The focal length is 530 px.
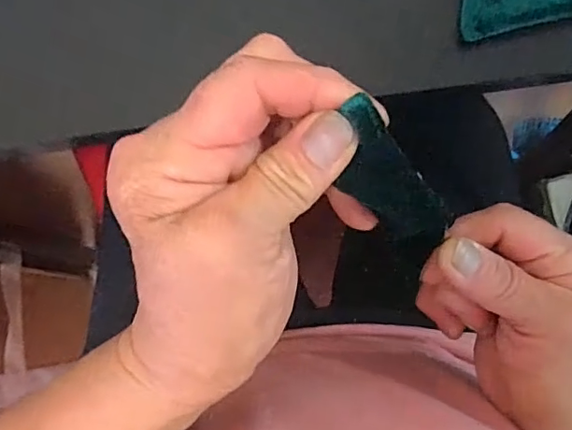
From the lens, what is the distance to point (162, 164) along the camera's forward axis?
6.74 inches

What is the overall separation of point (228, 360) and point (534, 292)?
12.9cm

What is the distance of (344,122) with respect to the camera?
0.574 ft

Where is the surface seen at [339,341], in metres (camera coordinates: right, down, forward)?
(0.037, 0.087, 0.358)

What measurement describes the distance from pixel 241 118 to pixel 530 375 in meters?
0.164

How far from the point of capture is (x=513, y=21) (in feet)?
0.880

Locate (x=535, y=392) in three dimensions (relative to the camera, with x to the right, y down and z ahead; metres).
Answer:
(0.111, 0.079, 0.217)

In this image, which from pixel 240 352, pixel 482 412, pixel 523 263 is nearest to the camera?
pixel 240 352

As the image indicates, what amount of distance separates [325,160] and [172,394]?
9.9cm

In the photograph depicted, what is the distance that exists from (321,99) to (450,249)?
0.086m

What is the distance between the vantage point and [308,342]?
1.157 feet

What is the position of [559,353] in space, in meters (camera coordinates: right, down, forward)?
(0.117, 0.060, 0.209)

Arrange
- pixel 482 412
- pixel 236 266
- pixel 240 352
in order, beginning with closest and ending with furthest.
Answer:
pixel 236 266 → pixel 240 352 → pixel 482 412

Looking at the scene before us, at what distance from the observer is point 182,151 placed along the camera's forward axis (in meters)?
0.172

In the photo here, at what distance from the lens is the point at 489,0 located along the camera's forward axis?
0.884 ft

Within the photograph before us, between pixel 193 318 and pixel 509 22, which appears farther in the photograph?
pixel 509 22

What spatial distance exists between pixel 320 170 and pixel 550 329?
12.3cm

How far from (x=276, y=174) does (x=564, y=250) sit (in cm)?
13.6

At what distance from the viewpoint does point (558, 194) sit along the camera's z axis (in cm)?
52.9

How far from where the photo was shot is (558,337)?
20.9cm

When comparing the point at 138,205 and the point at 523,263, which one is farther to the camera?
the point at 523,263

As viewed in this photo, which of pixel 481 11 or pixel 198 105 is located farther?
pixel 481 11

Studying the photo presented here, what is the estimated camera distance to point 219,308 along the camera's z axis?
170mm
